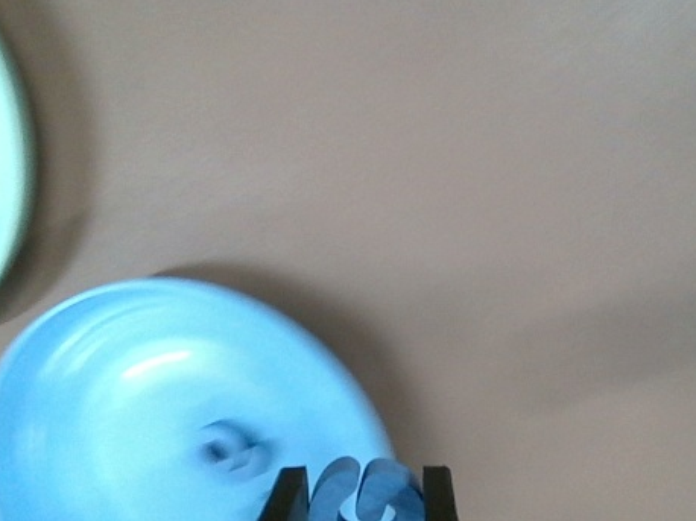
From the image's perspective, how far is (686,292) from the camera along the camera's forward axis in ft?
0.749

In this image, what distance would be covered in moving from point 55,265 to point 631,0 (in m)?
0.281

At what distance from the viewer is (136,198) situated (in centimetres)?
28.2

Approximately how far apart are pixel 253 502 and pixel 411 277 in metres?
0.131

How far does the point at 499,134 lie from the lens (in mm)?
237

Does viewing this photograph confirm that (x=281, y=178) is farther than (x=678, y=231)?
Yes

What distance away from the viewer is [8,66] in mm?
283

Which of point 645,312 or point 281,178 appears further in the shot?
point 281,178

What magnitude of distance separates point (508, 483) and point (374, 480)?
134mm

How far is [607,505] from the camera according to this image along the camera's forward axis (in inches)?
9.81

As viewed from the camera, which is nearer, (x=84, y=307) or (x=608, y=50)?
(x=608, y=50)

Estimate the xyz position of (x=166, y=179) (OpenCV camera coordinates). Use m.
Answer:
(-0.082, -0.036, 0.277)

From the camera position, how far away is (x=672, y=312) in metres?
0.231

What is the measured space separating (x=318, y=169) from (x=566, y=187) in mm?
105

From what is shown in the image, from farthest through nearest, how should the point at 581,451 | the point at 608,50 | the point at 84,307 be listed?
the point at 84,307
the point at 581,451
the point at 608,50

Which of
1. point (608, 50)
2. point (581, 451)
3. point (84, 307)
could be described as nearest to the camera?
point (608, 50)

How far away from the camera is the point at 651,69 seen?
21.9 centimetres

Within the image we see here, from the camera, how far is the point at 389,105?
0.808ft

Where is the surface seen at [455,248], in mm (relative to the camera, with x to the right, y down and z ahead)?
(46, -5, 249)

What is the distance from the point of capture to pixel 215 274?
0.277 m

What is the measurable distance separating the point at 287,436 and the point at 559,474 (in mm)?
124

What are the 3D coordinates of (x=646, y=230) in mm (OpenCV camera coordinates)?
(121, -12, 229)
